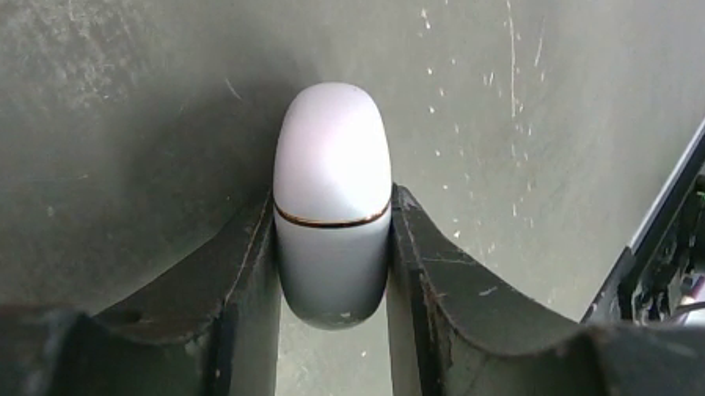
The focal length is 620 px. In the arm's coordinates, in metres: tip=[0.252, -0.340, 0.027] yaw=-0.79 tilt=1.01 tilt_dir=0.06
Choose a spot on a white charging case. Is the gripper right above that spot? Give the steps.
White charging case: at (332, 170)
Where the gripper would land: (296, 191)
Gap right in the image ≈ -0.022 m (measured parallel to the ground, though from here the point appears right of the landing spot)
Gap up in the image ≈ 0.016 m
Image right, in the arm's axes = (cos(yaw), sin(yaw)) = (cos(-0.79), sin(-0.79)) = (0.704, -0.710)
Image up, in the arm's axes = (-sin(yaw), cos(yaw)) = (0.710, 0.704)
Move = gap right × image right + gap up × image up = -0.022 × (0.704, -0.710) + 0.016 × (0.710, 0.704) = (-0.004, 0.027) m
Target = tip + move = (0.252, -0.340) + (-0.004, 0.027) = (0.248, -0.313) m
Length of the move = √((-0.004)² + 0.027²) = 0.027 m
Lined up (within 0.02 m)? 0.027 ≥ 0.02, so no
